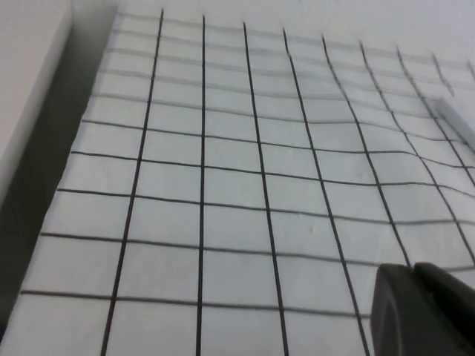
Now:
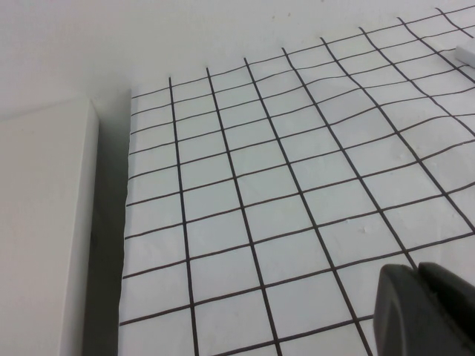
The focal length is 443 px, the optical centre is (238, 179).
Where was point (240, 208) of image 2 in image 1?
[201, 166]
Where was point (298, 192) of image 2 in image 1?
[261, 172]
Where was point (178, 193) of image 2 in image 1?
[141, 130]
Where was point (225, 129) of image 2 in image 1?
[207, 85]
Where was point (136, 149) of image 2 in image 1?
[108, 67]
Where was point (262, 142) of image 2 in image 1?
[239, 113]
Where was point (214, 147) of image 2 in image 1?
[190, 99]
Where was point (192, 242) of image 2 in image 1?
[142, 181]
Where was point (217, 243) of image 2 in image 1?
[167, 191]
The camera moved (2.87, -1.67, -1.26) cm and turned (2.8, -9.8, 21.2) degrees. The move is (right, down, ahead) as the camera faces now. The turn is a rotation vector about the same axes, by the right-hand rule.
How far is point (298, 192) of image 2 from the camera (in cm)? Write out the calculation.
In image 1: (261, 172)
Lens distortion: small
Corrected for the turn = (261, 172) rotated by (-2.8, 9.8, -21.2) degrees = (336, 171)
Parallax in x = 336 − 298 = 38 px
Pixels from centre = 336 − 238 = 98 px
Depth = (focal length × move right − pixels from centre × move ahead) ÷ parallax = (443 × 2.87 − 98 × (-1.26)) ÷ 38 = (1271.41 − (-123.48)) ÷ 38 = 1394.89 ÷ 38 = 36.7 cm
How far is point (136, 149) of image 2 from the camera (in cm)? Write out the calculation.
In image 1: (108, 67)
Lens distortion: small
Corrected for the turn = (108, 67) rotated by (-2.8, 9.8, -21.2) degrees = (160, 132)
Parallax in x = 160 − 136 = 24 px
Pixels from centre = 160 − 238 = -78 px
Depth = (focal length × move right − pixels from centre × move ahead) ÷ parallax = (443 × 2.87 − (-78) × (-1.26)) ÷ 24 = (1271.41 − 98.28) ÷ 24 = 1173.13 ÷ 24 = 48.9 cm
